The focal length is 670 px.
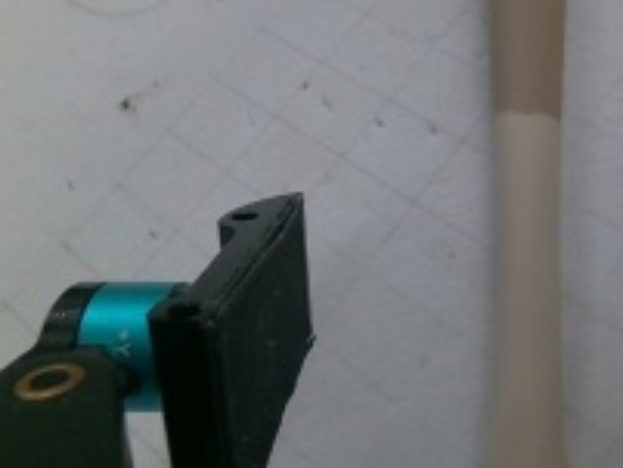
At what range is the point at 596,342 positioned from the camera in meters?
0.13

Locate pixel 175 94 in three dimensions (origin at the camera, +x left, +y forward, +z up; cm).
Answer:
(3.7, 19.8, 3.9)

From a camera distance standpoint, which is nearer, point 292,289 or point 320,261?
point 292,289

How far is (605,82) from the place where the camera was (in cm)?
15.5

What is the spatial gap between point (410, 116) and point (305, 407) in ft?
0.25

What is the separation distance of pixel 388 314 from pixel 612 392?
0.05 meters

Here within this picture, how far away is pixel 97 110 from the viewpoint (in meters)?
0.20

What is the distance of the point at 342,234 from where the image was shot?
6.40 inches

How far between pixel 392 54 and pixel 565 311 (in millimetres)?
84

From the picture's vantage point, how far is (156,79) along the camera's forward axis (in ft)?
0.66

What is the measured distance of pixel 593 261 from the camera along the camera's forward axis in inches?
5.48

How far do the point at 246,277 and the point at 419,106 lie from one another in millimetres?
103

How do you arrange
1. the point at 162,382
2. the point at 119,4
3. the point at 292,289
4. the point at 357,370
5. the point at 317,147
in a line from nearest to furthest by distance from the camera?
the point at 162,382, the point at 292,289, the point at 357,370, the point at 317,147, the point at 119,4

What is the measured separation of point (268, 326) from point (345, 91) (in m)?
0.11

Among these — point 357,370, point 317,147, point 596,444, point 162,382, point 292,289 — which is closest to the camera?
point 162,382

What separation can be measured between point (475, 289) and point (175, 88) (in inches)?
4.15

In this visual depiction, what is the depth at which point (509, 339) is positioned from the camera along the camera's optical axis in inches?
5.46

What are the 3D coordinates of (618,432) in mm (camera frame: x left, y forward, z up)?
(-60, 124, -39)

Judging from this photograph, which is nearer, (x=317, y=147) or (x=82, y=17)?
(x=317, y=147)

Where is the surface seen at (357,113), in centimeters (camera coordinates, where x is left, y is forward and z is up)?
(-1.3, 17.5, 3.2)

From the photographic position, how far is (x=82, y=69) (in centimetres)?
21.3

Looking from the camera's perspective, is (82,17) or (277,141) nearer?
(277,141)

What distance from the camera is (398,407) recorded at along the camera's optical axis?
0.464 ft
